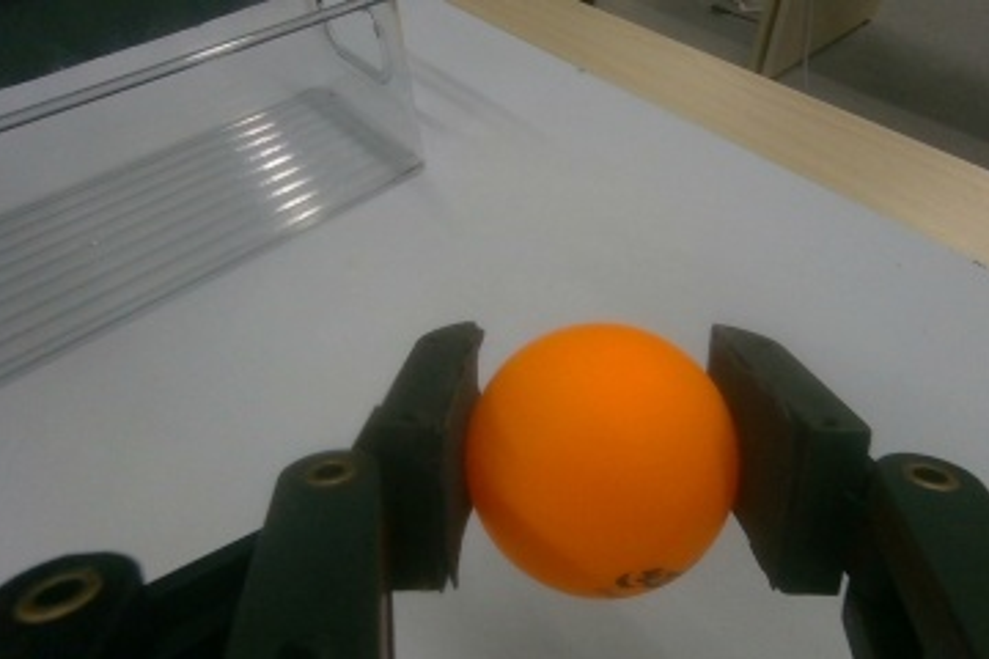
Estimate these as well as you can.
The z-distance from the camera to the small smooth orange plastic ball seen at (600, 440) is 0.064 meters.
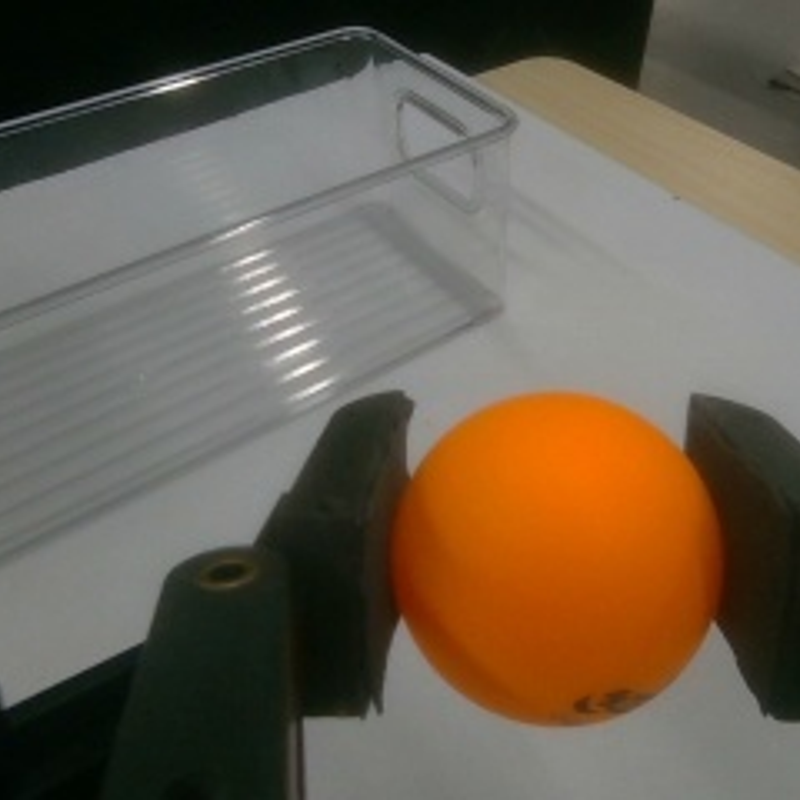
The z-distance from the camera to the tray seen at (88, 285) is 0.168 meters.
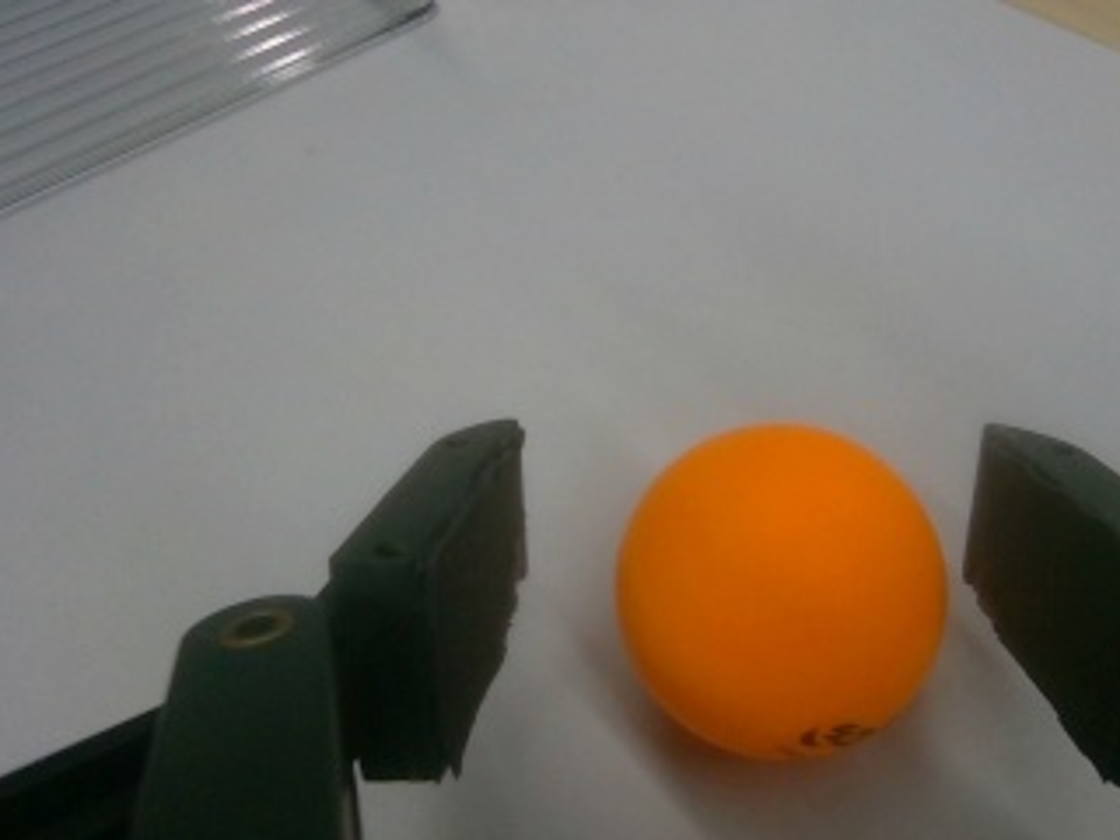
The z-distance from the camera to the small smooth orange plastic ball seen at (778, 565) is 0.082 meters.
